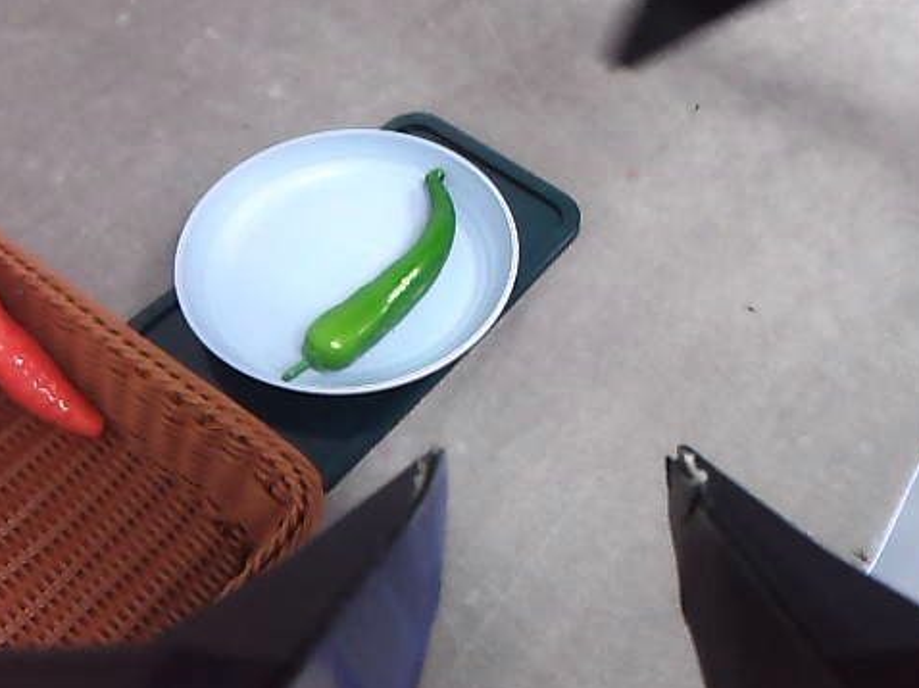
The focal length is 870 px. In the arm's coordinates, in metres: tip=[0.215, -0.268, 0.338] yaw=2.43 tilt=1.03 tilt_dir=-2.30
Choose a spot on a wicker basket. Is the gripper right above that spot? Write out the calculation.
Wicker basket: pixel (70, 540)
Spot straight below the gripper: below the picture
Gap right in the picture ≈ -0.231 m
Gap up in the picture ≈ 0.115 m
Picture right, in the arm's axes = (cos(yaw), sin(yaw)) = (cos(2.43), sin(2.43)) = (-0.757, 0.653)
Picture up, in the arm's axes = (-sin(yaw), cos(yaw)) = (-0.653, -0.757)
Move = gap right * picture right + gap up * picture up = -0.231 * (-0.757, 0.653) + 0.115 * (-0.653, -0.757) = (0.100, -0.238) m
Target = tip + move = (0.215, -0.268) + (0.100, -0.238) = (0.315, -0.506) m
Length of the move = sqrt(0.100^2 + (-0.238)^2) = 0.258 m
Lined up (within 0.02 m)? 0.258 >= 0.02, so no
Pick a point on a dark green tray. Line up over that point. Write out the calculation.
Dark green tray: pixel (335, 429)
Spot straight below the gripper: below the picture
Gap right in the picture ≈ -0.114 m
Gap up in the picture ≈ 0.184 m
Picture right, in the arm's axes = (cos(yaw), sin(yaw)) = (cos(2.43), sin(2.43)) = (-0.757, 0.653)
Picture up, in the arm's axes = (-sin(yaw), cos(yaw)) = (-0.653, -0.757)
Move = gap right * picture right + gap up * picture up = -0.114 * (-0.757, 0.653) + 0.184 * (-0.653, -0.757) = (-0.034, -0.214) m
Target = tip + move = (0.215, -0.268) + (-0.034, -0.214) = (0.181, -0.482) m
Length of the move = sqrt((-0.034)^2 + (-0.214)^2) = 0.217 m
Lined up to begin with (within 0.02 m)? 0.217 >= 0.02, so no
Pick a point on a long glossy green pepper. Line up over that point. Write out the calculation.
Long glossy green pepper: pixel (347, 329)
Spot straight below the gripper: below the picture
Gap right in the picture ≈ -0.113 m
Gap up in the picture ≈ 0.237 m
Picture right, in the arm's axes = (cos(yaw), sin(yaw)) = (cos(2.43), sin(2.43)) = (-0.757, 0.653)
Picture up, in the arm's axes = (-sin(yaw), cos(yaw)) = (-0.653, -0.757)
Move = gap right * picture right + gap up * picture up = -0.113 * (-0.757, 0.653) + 0.237 * (-0.653, -0.757) = (-0.069, -0.253) m
Target = tip + move = (0.215, -0.268) + (-0.069, -0.253) = (0.146, -0.521) m
Length of the move = sqrt((-0.069)^2 + (-0.253)^2) = 0.262 m
Lined up to begin with (within 0.02 m)? 0.262 >= 0.02, so no
